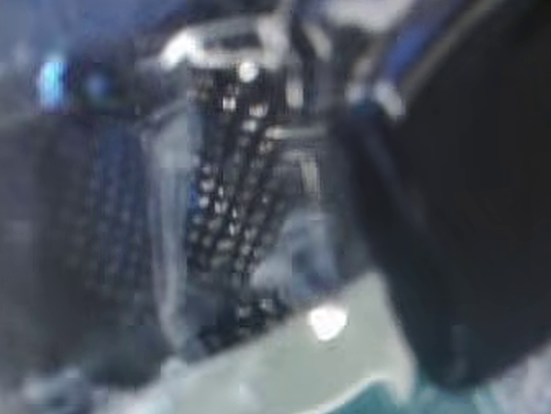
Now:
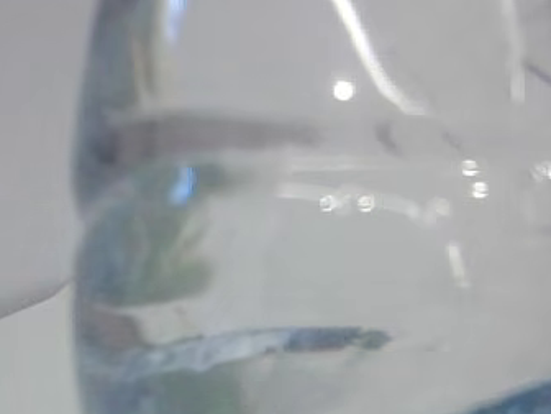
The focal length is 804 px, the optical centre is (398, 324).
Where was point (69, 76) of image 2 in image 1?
out of view
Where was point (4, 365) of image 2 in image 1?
out of view
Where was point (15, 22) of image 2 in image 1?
out of view
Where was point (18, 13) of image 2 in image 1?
out of view
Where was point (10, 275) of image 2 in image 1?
out of view
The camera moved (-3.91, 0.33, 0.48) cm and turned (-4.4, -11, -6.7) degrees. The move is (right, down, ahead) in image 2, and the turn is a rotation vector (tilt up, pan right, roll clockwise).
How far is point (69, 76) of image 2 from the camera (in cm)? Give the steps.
Same point in image 1: out of view, so can't triangulate
Depth ≈ 88.5 cm
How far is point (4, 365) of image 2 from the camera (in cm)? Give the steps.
Same point in image 1: out of view, so can't triangulate
Depth ≈ 82.8 cm
